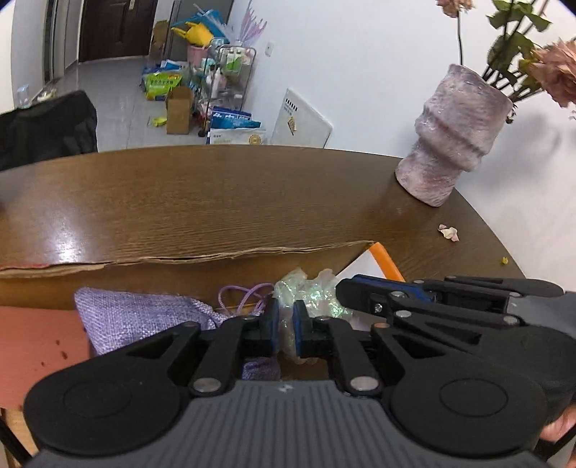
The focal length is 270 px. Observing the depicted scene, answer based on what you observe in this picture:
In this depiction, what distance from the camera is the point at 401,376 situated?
0.202 feet

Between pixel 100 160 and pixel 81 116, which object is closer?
pixel 100 160

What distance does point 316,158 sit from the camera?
1.284 ft

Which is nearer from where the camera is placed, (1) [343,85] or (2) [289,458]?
(2) [289,458]

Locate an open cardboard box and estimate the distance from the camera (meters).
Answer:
[180,262], 0.133 meters

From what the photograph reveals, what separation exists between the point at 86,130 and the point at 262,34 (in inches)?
49.87

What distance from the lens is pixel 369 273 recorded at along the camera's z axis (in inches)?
7.44

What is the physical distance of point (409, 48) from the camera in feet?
1.890

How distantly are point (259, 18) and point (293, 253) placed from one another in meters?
1.873

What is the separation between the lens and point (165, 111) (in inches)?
71.88

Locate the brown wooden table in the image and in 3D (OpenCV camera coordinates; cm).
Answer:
[216, 194], at (-7.3, -4.8, 27.3)

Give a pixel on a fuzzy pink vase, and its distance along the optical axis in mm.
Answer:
(452, 137), 325 mm

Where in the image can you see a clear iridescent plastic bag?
(312, 292)

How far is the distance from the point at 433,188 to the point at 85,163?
0.503 m

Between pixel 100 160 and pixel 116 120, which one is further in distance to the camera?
pixel 116 120

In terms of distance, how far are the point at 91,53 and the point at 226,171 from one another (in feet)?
14.226

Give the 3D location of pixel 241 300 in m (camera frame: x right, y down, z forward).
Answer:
(-0.029, 0.038, 0.169)

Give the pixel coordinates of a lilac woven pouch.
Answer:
[144,317]

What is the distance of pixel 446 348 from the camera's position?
2.71 inches

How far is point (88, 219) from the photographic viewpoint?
20.1cm

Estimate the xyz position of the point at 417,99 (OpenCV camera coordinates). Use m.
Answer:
(0.361, -0.390, 0.608)

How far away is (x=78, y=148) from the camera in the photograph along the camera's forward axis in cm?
62.7
